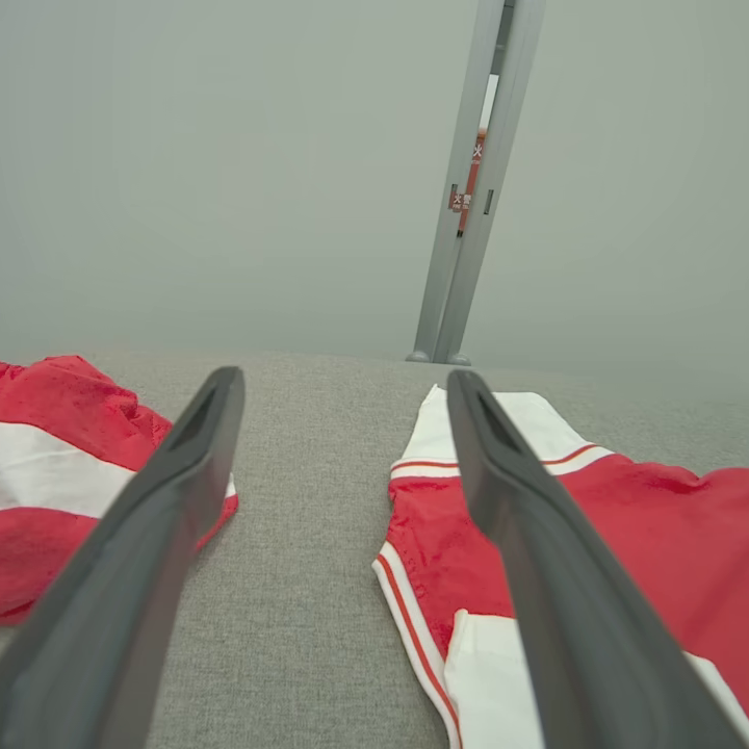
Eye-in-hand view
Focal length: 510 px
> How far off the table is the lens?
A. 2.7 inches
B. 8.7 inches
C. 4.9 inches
B. 8.7 inches
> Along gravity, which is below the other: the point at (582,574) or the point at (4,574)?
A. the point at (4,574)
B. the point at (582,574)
A. the point at (4,574)
